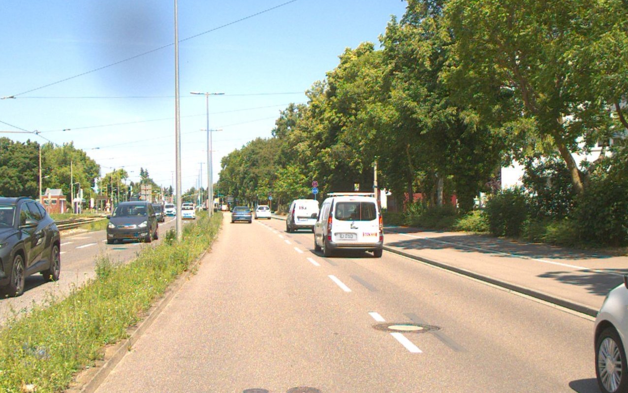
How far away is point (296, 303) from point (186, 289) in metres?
2.67

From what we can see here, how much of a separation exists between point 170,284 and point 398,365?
7.01m

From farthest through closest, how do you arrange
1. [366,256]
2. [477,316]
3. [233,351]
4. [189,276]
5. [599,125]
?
1. [599,125]
2. [366,256]
3. [189,276]
4. [477,316]
5. [233,351]

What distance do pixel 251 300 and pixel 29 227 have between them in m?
4.77

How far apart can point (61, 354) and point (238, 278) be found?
950 cm

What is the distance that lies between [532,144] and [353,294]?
25.4m

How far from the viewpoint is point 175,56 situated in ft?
79.9

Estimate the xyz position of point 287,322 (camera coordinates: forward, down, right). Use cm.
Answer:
(1034, 157, -35)

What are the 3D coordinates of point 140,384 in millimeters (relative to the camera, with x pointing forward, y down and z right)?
(6684, 1524, -1474)

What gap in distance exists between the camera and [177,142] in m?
24.2

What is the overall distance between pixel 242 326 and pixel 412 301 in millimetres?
3759

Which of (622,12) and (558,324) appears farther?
(622,12)

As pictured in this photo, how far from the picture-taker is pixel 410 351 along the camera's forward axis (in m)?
8.31

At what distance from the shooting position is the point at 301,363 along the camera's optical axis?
7.72 meters

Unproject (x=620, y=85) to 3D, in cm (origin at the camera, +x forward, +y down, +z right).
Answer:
(1917, -251, 724)

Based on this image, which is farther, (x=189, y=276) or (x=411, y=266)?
(x=411, y=266)

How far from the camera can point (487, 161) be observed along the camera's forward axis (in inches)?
1533

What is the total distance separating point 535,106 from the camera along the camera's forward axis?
26.3 meters

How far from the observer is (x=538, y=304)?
1256 centimetres

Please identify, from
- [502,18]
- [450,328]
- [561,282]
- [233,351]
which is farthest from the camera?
[502,18]

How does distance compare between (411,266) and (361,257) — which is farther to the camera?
(361,257)

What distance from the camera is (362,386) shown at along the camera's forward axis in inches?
265

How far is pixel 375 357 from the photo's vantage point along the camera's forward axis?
804cm
